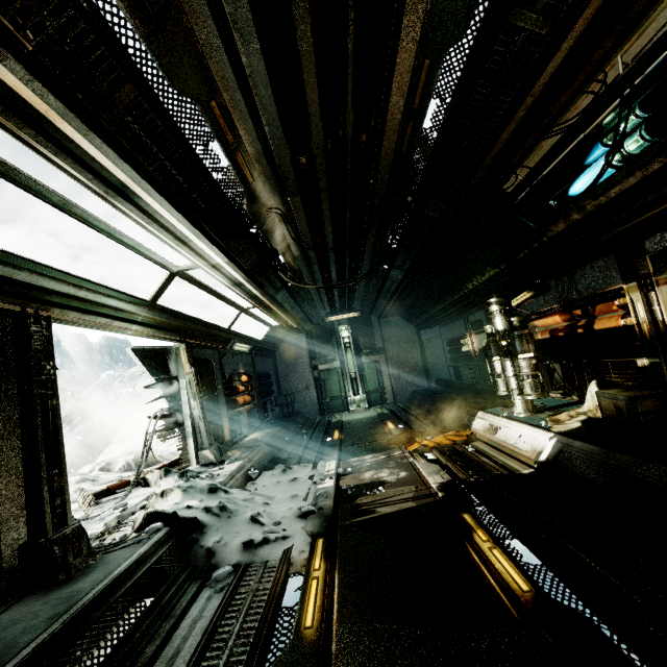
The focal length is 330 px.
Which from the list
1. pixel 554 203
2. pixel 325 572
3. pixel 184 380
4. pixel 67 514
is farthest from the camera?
pixel 184 380

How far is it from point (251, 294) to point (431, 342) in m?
10.5

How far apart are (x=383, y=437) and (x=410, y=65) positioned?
7.91 meters

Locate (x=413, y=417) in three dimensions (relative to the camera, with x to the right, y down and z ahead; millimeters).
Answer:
(2637, 2775, 11031)

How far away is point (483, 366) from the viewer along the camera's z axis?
1170 cm

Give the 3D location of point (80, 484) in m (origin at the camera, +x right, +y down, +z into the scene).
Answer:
(-5.85, 3.48, 7.71)

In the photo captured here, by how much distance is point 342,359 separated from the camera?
15.9 m

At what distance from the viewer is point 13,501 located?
320cm

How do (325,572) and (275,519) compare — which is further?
(275,519)

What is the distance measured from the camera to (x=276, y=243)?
21.0 feet

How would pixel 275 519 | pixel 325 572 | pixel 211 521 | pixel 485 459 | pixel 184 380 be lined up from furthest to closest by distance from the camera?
1. pixel 184 380
2. pixel 485 459
3. pixel 275 519
4. pixel 211 521
5. pixel 325 572

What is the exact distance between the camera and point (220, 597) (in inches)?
127

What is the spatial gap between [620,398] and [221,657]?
545cm

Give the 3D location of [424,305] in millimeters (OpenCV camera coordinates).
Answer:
(3335, -1010, 12195)

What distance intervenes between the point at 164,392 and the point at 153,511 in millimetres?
3413

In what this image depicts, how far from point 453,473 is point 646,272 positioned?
169 inches

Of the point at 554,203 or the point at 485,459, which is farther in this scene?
the point at 485,459

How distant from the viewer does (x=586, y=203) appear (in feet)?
14.3

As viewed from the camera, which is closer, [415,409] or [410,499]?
[410,499]

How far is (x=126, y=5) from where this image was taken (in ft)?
7.03

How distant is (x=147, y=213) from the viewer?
3.74 m

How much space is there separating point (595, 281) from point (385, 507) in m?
5.43

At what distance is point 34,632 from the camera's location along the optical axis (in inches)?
97.5
